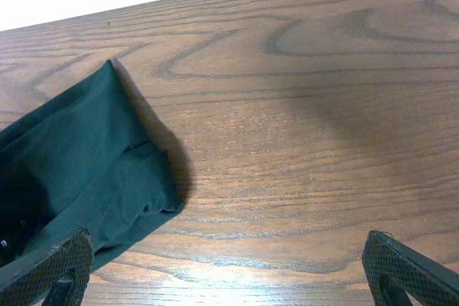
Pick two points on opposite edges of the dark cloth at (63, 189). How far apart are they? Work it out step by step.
Actual span ≈ 17.4 cm
Edge pixels: (7, 226), (147, 135)
Apparent span = √((147 - 7)² + (226 - 135)²) = 167 px
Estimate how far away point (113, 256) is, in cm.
30.1
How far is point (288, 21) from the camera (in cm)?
31.9
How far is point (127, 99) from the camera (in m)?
0.331
